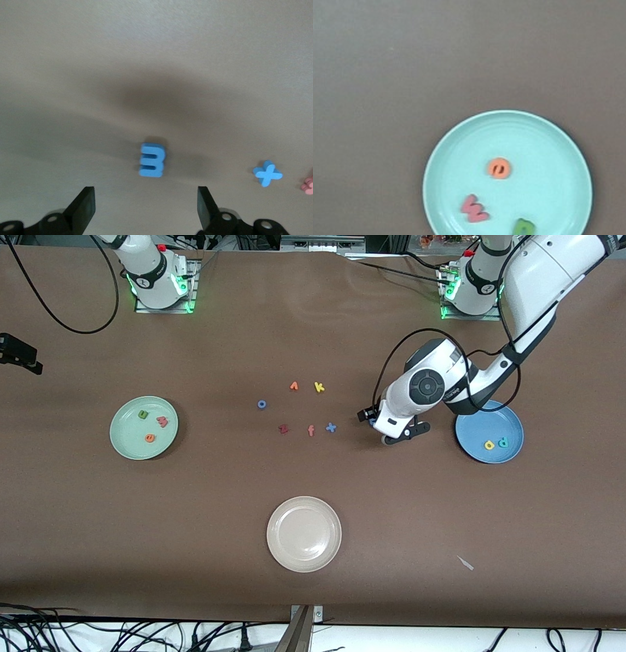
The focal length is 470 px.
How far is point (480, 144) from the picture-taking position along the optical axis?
0.560 m

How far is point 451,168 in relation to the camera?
0.567 m

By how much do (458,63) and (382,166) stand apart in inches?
6.19

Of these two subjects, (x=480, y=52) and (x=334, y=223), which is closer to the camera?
(x=480, y=52)

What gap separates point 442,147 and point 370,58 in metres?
0.136

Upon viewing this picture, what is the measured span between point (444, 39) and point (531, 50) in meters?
0.102

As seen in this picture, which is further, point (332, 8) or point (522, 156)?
point (332, 8)

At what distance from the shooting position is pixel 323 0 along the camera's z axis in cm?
59.6

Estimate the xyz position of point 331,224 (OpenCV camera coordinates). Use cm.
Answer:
(-17.2, 13.7, 61.5)

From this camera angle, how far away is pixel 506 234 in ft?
1.849

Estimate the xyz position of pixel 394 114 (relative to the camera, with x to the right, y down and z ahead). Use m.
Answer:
(-0.087, -0.002, 0.588)

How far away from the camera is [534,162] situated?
0.550 m

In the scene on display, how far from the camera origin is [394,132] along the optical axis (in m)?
0.589

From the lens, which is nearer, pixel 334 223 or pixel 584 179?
pixel 584 179

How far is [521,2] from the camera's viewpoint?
54.7 cm

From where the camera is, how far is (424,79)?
0.577m

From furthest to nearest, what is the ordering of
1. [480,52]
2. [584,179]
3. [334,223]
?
[334,223]
[480,52]
[584,179]

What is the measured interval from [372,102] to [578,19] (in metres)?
0.261

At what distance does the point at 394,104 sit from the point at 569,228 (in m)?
0.256

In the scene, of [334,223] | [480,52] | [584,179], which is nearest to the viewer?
[584,179]

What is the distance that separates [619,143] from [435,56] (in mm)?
238

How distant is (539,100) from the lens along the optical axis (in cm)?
54.9

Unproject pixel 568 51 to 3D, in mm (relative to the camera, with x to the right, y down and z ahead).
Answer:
(114, -75, 539)
